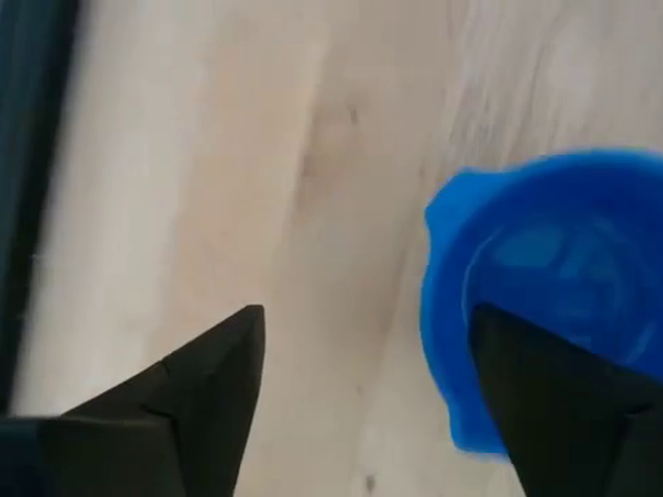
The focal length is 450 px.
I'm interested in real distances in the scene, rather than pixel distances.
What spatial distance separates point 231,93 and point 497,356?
0.462 ft

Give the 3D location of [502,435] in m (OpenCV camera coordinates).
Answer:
(0.035, 0.039, 0.091)

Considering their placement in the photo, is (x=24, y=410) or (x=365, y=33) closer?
(x=365, y=33)

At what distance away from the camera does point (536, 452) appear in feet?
0.261

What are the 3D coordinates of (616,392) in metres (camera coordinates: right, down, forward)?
(0.041, 0.021, 0.064)

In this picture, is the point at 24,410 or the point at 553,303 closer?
the point at 553,303

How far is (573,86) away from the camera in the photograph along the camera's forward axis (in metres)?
0.147

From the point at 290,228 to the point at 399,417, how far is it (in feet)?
0.263

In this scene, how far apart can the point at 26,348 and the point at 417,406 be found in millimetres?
175

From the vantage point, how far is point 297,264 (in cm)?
17.0

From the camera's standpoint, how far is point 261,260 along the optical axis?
0.174 m

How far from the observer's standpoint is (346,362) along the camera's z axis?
16.5cm

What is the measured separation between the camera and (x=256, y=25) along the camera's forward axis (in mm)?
175

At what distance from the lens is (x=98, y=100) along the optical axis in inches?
7.57

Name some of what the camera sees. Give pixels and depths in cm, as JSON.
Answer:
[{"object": "blue cup", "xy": [589, 291], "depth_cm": 12.7}]

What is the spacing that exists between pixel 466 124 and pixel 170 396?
0.434 feet

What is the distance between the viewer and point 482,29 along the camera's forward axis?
0.154 m

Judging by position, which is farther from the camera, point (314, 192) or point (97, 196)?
point (97, 196)
